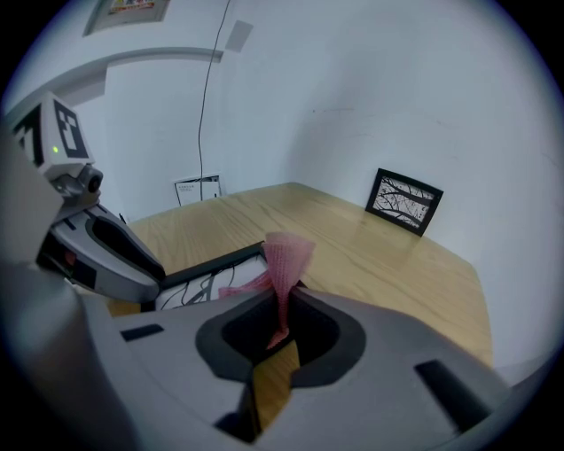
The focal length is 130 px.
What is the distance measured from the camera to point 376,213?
0.929ft

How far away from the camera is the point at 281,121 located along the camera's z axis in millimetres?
423

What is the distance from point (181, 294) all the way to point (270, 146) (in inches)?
22.79

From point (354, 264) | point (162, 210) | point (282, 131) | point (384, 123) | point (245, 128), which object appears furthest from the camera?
point (162, 210)

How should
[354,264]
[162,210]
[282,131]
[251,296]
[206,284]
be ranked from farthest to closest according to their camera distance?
[162,210]
[282,131]
[354,264]
[206,284]
[251,296]

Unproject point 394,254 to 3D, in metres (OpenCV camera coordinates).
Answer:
(0.180, 0.048, 0.175)

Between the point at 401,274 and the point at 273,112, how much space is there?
0.628m

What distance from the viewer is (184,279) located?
116mm

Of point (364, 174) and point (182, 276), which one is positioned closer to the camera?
point (182, 276)

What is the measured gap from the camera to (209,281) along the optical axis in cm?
12.1

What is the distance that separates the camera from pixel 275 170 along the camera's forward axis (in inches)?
21.26

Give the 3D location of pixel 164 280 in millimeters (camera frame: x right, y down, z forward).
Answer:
(-125, 60, 110)

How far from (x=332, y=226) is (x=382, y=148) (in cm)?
21.8

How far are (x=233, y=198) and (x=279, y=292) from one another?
28.9 cm

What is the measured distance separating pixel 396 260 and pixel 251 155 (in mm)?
719

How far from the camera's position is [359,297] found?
0.123 meters

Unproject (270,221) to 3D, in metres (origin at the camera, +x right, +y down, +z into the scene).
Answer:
(-0.022, -0.006, 0.238)

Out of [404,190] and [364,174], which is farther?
[364,174]

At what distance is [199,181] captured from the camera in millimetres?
714

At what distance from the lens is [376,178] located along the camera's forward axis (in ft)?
0.854

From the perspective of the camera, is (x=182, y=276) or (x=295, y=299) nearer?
(x=295, y=299)

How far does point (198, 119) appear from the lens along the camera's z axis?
57.5 centimetres

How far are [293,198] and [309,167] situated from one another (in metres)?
0.153
